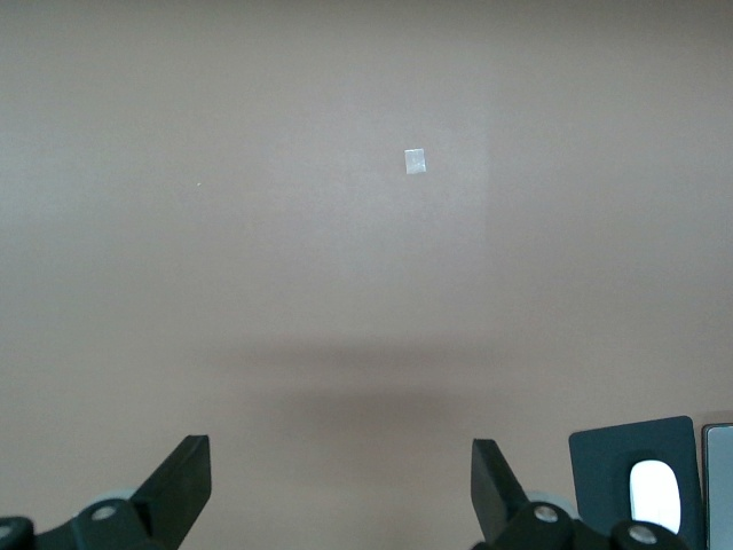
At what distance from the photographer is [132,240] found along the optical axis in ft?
1.887

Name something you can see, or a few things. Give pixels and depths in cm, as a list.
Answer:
- white mouse (656, 495): 56.9 cm

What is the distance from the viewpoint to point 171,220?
0.572 m

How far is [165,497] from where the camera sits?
11.7cm

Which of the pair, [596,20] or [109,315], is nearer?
[596,20]

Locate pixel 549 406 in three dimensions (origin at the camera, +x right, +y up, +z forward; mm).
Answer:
(235, -165, 579)

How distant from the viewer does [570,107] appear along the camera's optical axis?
54.6 centimetres

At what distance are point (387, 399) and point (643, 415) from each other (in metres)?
0.336

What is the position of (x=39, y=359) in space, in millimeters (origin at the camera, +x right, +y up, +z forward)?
(-445, -107, 593)

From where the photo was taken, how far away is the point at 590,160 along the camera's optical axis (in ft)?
1.809

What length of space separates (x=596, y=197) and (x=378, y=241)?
0.916 ft

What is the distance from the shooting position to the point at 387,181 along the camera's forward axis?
22.06 inches

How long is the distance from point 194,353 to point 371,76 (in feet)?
1.389

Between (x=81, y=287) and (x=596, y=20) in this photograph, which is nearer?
(x=596, y=20)

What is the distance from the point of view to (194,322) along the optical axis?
0.582 m

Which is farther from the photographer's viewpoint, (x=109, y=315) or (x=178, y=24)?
(x=109, y=315)

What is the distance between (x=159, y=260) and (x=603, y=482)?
65.4cm

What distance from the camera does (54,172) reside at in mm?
570
